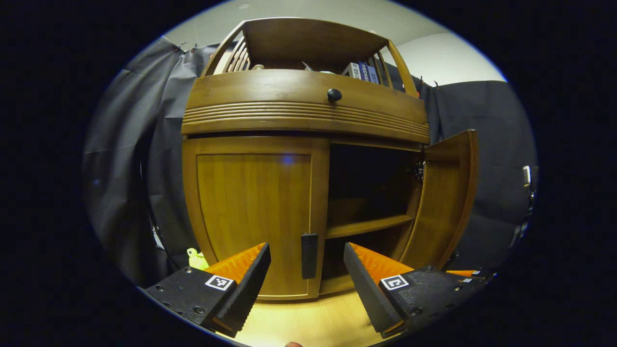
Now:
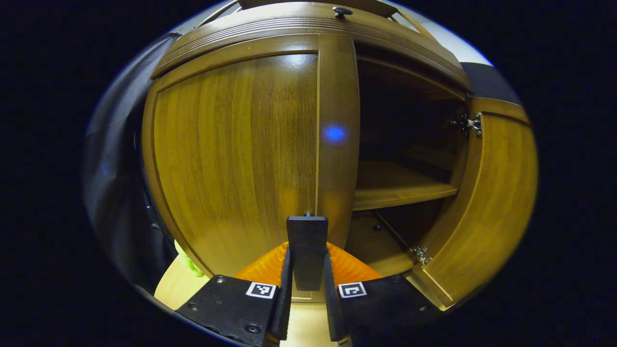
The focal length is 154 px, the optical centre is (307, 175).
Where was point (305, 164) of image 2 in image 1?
[307, 211]
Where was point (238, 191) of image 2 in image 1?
[275, 223]
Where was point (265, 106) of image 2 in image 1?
[291, 187]
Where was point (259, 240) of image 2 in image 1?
[280, 248]
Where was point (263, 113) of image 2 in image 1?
[290, 190]
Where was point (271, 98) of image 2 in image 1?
[293, 183]
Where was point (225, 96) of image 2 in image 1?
[271, 180]
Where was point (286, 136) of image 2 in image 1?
[299, 200]
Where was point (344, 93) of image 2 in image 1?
[324, 181]
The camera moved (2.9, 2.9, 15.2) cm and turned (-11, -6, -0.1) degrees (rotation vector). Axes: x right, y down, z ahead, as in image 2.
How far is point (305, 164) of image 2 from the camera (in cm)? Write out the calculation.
Same point in image 1: (307, 211)
Lens distortion: small
With the camera's turn undone = (307, 211) rotated by (11, 6, 0.1) degrees = (323, 181)
Disparity in x = 323 - 305 = 18 px
Pixels from centre = 323 - 307 = 16 px
Depth = (focal length · move right - pixels from centre · move ahead) / disparity = (154 · 2.9 - 16 · 15.2) / 18 = (446.6 - 243.2) / 18 = 203.4 / 18 = 11.3 cm
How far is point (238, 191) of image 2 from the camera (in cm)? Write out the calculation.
Same point in image 1: (275, 223)
Lens distortion: too large to triangulate
Depth by eye ≈ 12.0 cm
